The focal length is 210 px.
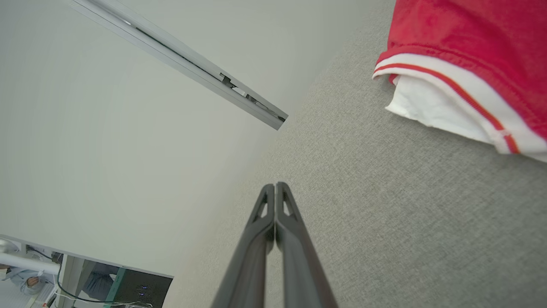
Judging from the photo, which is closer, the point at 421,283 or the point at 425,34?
the point at 421,283

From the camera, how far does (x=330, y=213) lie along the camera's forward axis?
0.633 ft

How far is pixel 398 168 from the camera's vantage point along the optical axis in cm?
16.1

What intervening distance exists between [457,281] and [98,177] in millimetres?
960

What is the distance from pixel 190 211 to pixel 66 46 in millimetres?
642

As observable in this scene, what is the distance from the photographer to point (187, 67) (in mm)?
615

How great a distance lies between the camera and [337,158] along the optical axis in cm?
21.9

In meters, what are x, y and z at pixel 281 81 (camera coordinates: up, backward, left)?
(0.276, -0.666, -0.028)

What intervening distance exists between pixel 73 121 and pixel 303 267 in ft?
2.868

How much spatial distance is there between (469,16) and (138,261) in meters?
1.257

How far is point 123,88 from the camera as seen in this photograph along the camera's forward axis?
0.615 metres

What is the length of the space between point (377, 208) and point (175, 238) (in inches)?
38.37

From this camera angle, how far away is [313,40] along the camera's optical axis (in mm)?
614

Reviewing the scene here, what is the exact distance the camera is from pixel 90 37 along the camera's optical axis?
54.2cm

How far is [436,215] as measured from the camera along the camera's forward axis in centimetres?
12.8

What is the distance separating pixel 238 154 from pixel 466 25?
690 mm

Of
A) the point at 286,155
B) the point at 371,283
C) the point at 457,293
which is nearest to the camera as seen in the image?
the point at 457,293

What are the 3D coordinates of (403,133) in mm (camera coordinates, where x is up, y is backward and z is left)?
(29, -170, -106)

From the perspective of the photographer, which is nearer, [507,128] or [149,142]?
[507,128]

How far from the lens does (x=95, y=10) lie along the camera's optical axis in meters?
0.515

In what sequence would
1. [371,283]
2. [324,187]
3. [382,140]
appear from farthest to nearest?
[324,187] > [382,140] > [371,283]

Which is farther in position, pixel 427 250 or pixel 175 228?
pixel 175 228

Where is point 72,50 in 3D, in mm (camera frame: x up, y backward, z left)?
(322, -549, 544)
